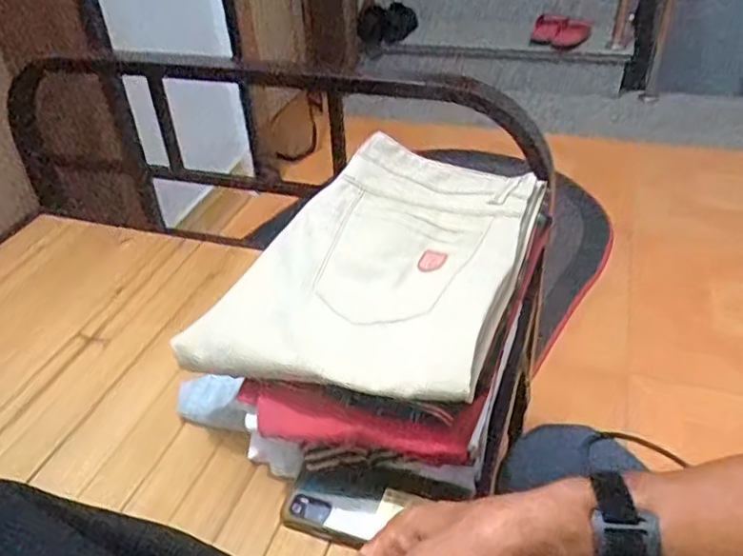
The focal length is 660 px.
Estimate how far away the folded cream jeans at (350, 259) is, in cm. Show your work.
Edge pixels: (193, 323), (472, 401)
Actual span ≈ 28.2 cm
Span in the image = sqrt((472 - 193)^2 + (401 - 323)^2) = 290 px
Depth = focal length * actual span / span in the image = 660 * 28.2 / 290 = 64.2 cm
